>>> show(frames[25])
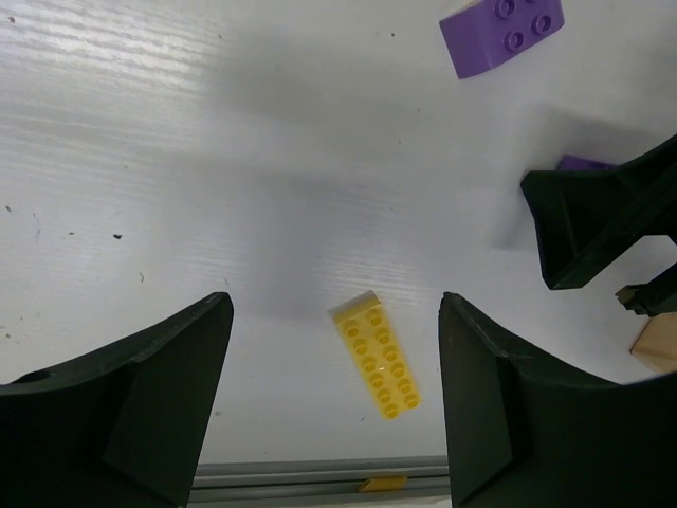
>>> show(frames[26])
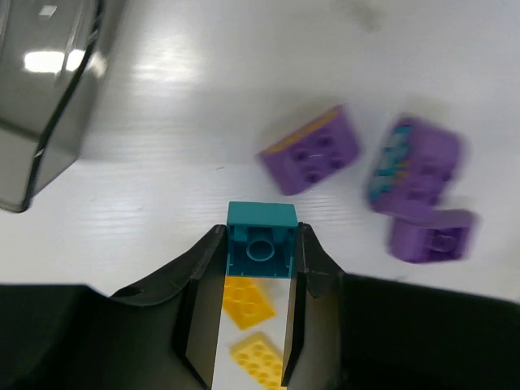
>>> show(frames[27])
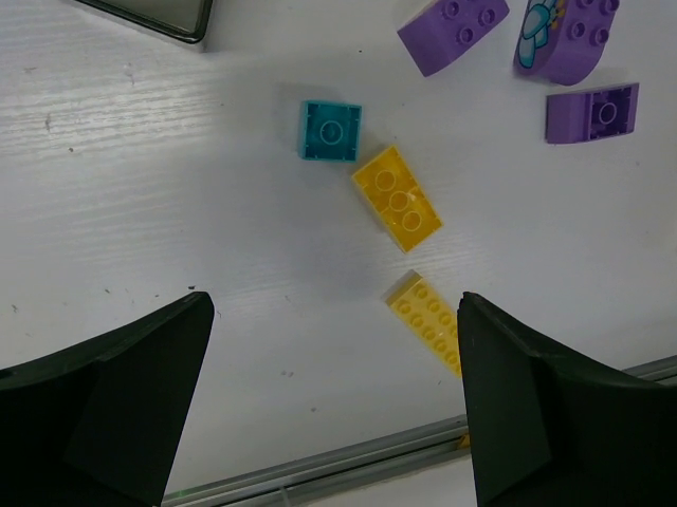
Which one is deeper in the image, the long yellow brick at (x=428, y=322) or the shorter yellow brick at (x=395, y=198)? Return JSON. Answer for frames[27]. {"answer": "long yellow brick"}
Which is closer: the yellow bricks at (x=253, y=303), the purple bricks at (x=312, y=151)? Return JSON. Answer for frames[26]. {"answer": "purple bricks"}
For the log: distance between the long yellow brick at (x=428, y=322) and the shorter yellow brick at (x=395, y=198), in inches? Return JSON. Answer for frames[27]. {"answer_in": 4.0}
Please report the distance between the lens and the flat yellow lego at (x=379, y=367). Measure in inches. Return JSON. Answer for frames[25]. {"answer_in": 11.0}
